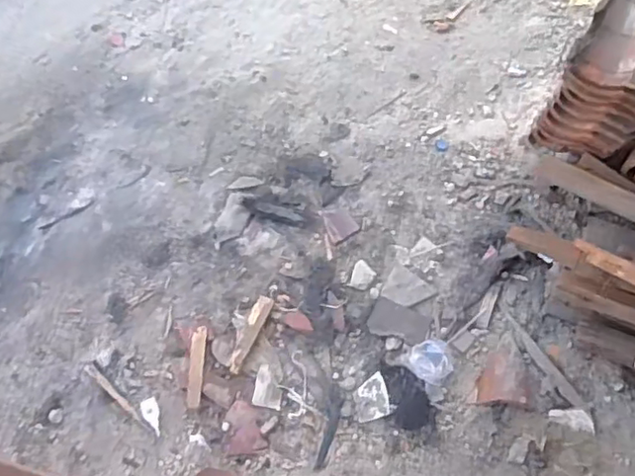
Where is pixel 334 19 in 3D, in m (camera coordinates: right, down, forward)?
(0.055, -0.671, 1.900)

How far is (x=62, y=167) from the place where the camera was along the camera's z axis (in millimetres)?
1680

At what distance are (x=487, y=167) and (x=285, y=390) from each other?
0.782m

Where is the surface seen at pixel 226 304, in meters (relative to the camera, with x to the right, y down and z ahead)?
(-0.216, 0.161, 1.506)

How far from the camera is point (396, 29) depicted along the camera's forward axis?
1.887 m

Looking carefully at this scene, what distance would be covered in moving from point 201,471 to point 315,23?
4.271 ft

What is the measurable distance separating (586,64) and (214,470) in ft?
3.822

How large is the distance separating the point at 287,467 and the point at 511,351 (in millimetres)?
572

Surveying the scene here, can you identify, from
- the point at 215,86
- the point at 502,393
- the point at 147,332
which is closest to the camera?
the point at 502,393

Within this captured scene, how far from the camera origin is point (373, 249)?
5.116 ft

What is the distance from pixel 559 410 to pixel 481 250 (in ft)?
1.374

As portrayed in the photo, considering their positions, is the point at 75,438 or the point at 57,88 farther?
the point at 57,88

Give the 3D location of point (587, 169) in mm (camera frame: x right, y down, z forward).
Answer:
(649, -165, 1453)

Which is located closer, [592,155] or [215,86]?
[592,155]

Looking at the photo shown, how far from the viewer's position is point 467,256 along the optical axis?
153.1 cm

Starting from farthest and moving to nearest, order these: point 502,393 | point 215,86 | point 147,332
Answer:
point 215,86
point 147,332
point 502,393

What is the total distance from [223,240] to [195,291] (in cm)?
14.7

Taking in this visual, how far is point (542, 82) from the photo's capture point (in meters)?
1.739

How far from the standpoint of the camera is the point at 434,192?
5.329 ft

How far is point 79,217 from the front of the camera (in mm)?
1601

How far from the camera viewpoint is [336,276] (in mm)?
1534

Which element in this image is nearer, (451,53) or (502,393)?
(502,393)

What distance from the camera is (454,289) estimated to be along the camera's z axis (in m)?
1.499
